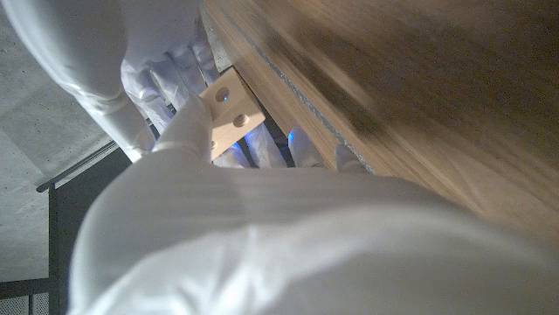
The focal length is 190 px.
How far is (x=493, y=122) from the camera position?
0.299 ft

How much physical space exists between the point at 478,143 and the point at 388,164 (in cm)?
8.3

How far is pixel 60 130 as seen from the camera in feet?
2.114

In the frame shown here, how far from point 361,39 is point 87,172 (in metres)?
0.986

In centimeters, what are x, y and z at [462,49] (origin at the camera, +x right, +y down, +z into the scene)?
(8.4, -4.7, 8.7)

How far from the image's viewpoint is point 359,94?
16.8 centimetres

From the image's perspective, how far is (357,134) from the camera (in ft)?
0.675

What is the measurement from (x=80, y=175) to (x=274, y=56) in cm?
87.8

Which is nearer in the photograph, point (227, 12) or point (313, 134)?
point (313, 134)

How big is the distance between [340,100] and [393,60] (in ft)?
0.260

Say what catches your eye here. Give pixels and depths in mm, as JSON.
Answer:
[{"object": "block", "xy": [229, 118], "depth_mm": 122}]

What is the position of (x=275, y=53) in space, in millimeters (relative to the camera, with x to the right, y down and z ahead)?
(1, -149, 290)

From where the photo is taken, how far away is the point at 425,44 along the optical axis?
9.9cm

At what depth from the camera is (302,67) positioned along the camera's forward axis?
0.235 meters

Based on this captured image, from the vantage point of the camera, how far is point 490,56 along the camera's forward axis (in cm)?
8.0

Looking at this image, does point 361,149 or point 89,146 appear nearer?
point 361,149

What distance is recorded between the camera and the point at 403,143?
15.2 centimetres

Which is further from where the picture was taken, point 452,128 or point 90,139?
point 90,139
